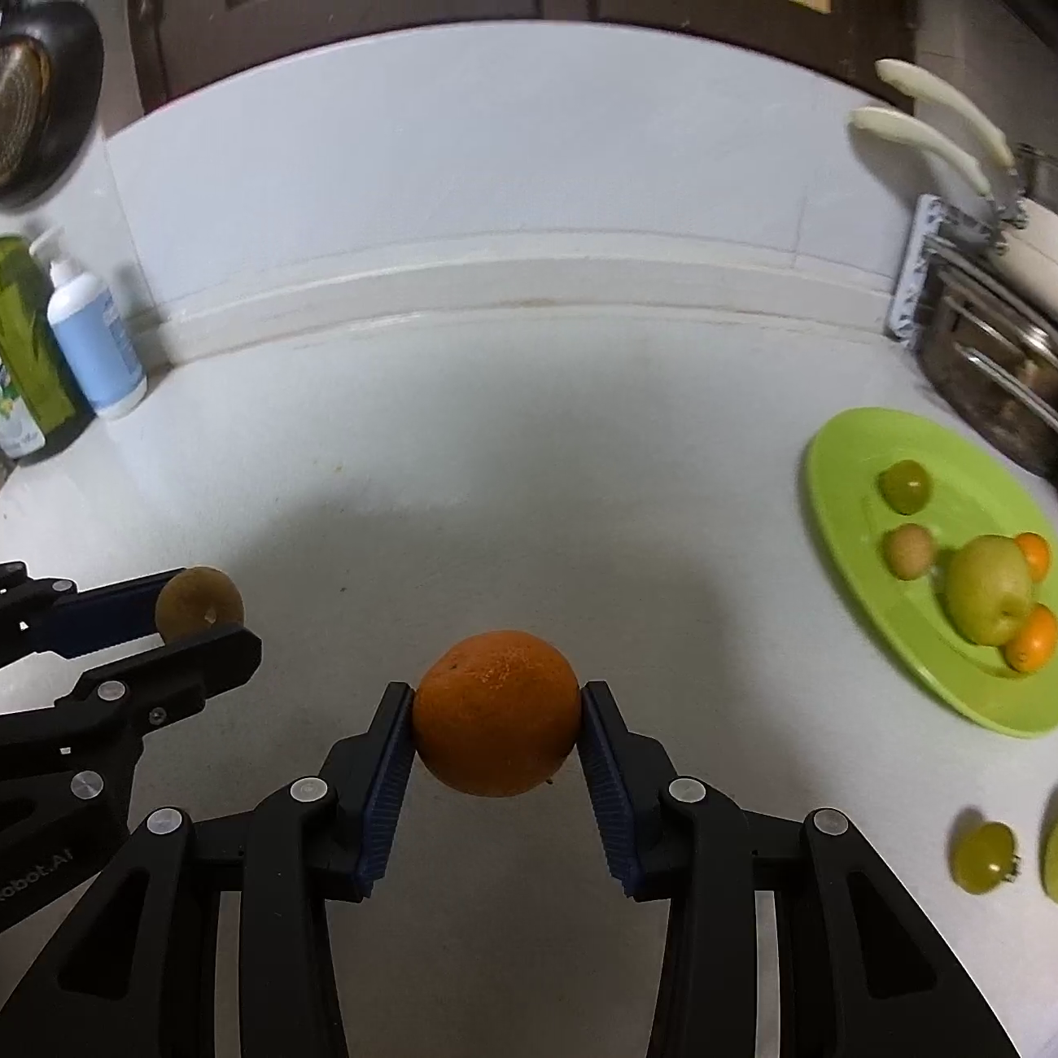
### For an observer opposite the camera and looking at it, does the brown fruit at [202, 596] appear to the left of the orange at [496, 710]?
No

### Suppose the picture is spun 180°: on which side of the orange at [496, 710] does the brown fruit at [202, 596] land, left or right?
Right

